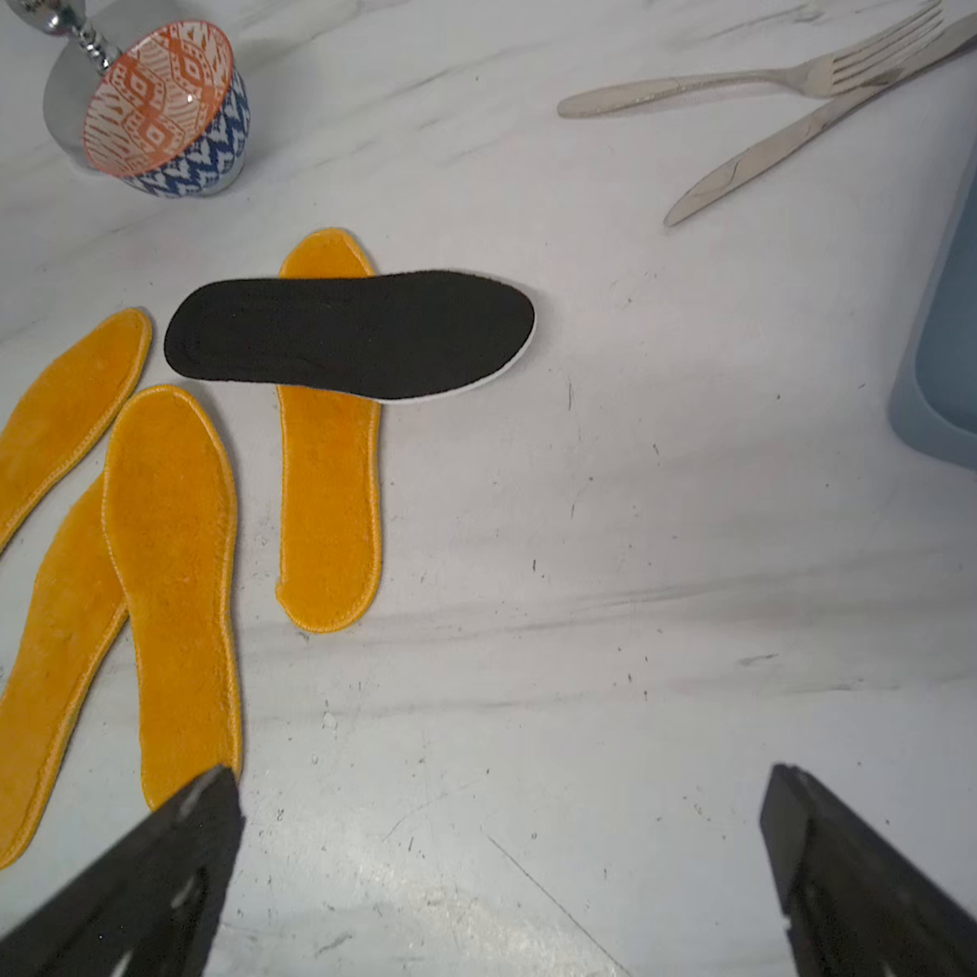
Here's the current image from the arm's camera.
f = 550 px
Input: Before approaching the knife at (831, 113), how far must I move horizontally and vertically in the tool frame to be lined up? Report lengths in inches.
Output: Move the gripper 6.8 inches to the right and 4.9 inches up.
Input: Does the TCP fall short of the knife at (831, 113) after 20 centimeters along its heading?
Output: yes
